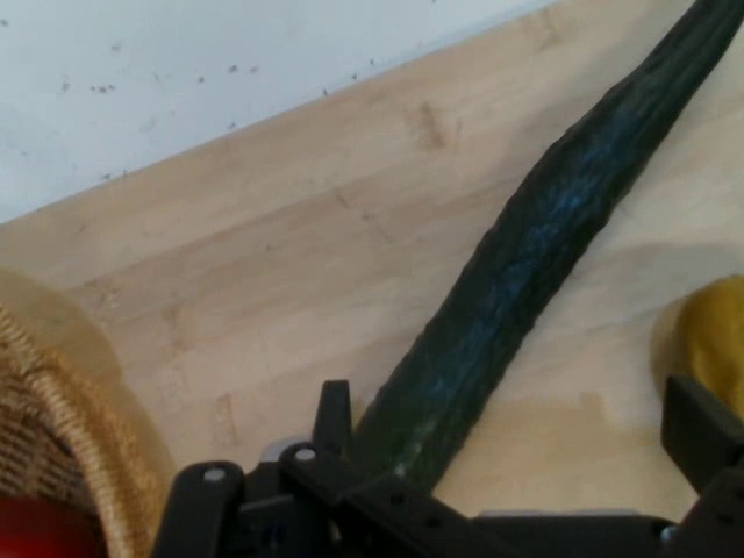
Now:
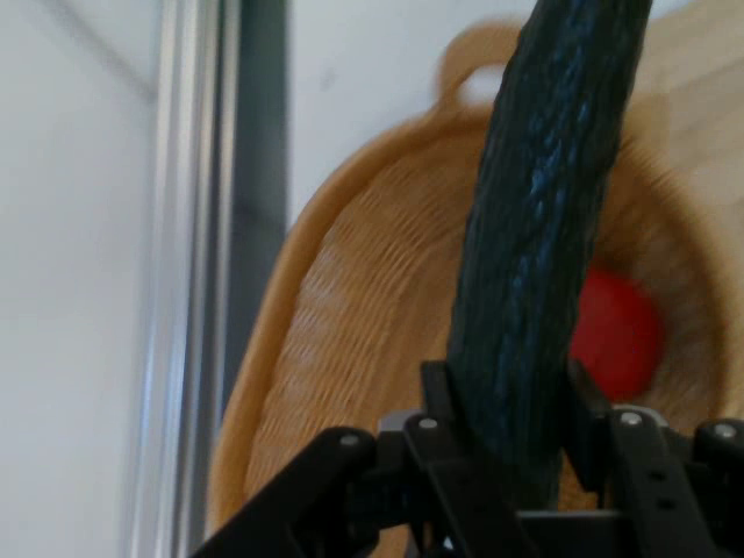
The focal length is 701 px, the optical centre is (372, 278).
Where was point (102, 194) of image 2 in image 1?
out of view
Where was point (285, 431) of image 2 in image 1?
out of view
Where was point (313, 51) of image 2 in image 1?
out of view
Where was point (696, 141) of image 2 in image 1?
[175, 333]
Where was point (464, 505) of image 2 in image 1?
on the gripper
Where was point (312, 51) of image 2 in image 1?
out of view
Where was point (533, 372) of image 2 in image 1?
out of view
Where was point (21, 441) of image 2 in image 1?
out of view
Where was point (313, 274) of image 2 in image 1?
out of view
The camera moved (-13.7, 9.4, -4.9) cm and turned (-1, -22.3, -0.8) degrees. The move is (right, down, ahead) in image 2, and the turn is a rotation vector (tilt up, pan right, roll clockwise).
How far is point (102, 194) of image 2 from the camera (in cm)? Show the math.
Match in image 1: out of view, so can't triangulate
Depth by eye ≈ 64.7 cm
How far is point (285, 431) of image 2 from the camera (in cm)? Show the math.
Match in image 1: out of view, so can't triangulate
Depth by eye ≈ 45.6 cm
